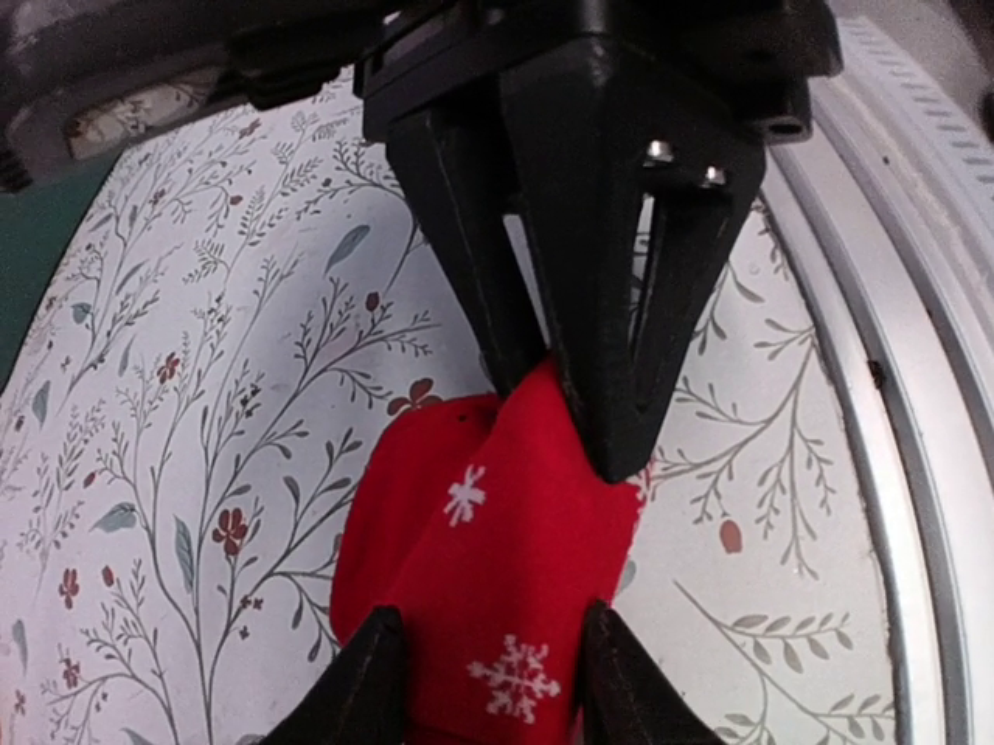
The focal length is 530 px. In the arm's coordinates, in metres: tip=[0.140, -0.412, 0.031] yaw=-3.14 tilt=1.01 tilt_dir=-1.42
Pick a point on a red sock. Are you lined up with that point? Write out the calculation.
Red sock: at (485, 528)
Spot straight below the gripper: (493, 632)
Offset right in the picture ≈ 0.003 m
Offset up in the picture ≈ 0.017 m
Picture right, in the arm's axes = (cos(yaw), sin(yaw)) = (cos(-3.14), sin(-3.14)) = (-1.000, -0.002)
Picture up, in the arm's axes = (-sin(yaw), cos(yaw)) = (0.002, -1.000)
Move = offset right · picture right + offset up · picture up = 0.003 · (-1.000, -0.002) + 0.017 · (0.002, -1.000) = (-0.003, -0.017) m
Target = tip + move = (0.140, -0.412) + (-0.003, -0.017) = (0.137, -0.429) m
Length of the move = √((-0.003)² + (-0.017)²) = 0.017 m
Lined up (within 0.02 m)? 0.017 < 0.02, so yes
